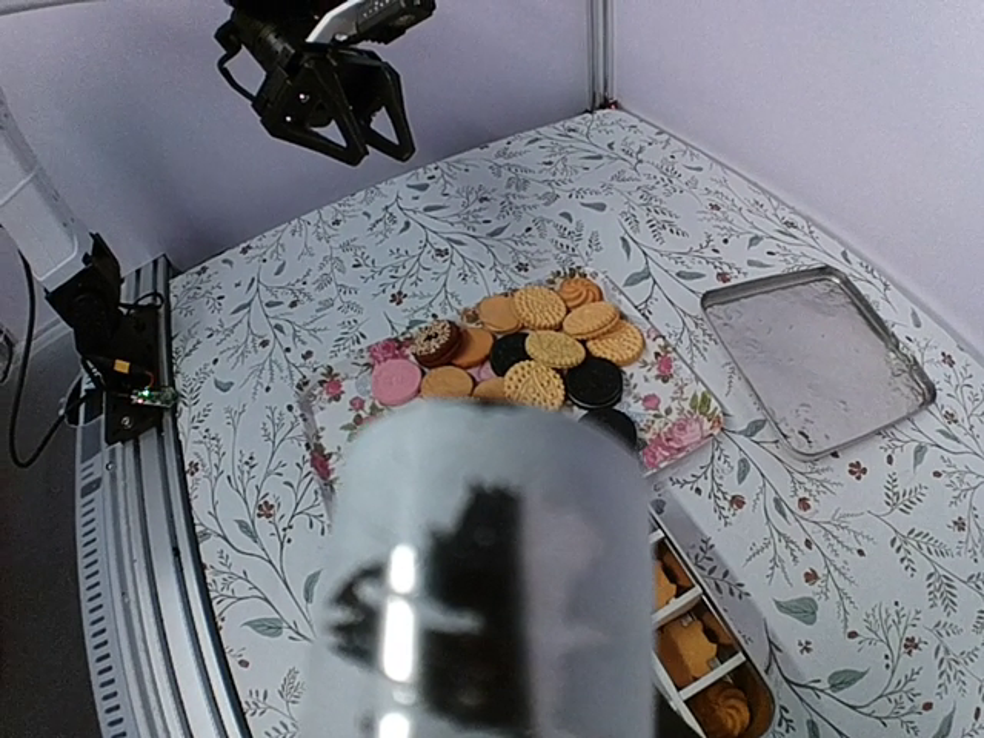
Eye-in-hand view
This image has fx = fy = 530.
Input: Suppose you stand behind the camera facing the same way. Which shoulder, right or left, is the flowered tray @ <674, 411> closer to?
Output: right
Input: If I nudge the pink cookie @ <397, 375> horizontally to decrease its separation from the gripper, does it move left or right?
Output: right
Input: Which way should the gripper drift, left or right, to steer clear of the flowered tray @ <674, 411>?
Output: left
